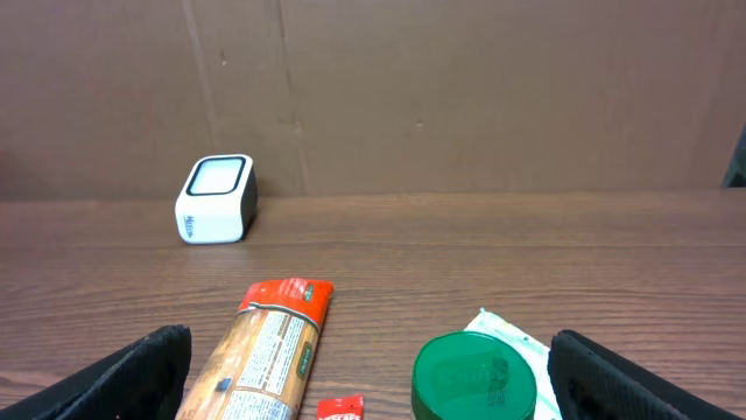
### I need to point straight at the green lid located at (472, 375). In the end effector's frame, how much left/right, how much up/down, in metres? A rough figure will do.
right by 0.05; down by 0.09

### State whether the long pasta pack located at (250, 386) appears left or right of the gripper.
left

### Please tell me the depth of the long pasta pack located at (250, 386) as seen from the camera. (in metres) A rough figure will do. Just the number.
0.26

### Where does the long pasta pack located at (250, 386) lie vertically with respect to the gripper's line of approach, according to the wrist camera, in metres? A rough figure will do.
down by 0.15

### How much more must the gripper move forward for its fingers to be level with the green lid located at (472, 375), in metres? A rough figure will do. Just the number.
0.07

